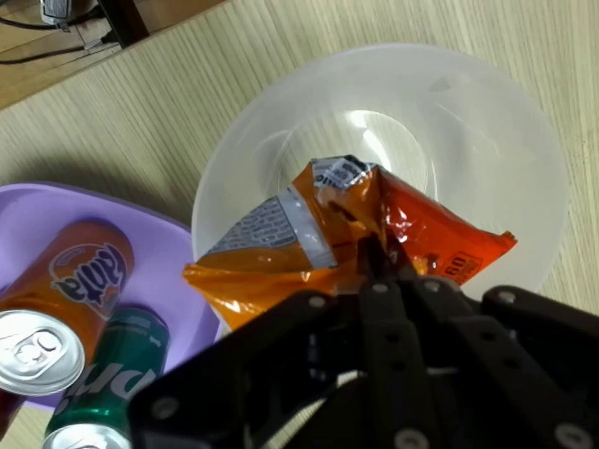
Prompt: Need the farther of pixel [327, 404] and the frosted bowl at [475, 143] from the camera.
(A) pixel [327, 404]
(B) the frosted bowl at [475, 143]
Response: B

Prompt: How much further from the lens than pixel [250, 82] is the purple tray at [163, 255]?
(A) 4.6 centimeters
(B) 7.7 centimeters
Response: A

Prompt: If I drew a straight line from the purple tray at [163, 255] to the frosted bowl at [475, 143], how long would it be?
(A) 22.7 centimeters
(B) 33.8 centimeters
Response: A

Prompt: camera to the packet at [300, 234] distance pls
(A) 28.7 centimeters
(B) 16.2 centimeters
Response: B

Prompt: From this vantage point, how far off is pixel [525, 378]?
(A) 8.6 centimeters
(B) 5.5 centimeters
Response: A

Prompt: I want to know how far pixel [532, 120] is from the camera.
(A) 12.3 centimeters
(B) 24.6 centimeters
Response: B

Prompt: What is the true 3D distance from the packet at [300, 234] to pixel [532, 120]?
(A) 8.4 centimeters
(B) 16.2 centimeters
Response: B

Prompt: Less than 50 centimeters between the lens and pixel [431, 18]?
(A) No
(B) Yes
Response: B

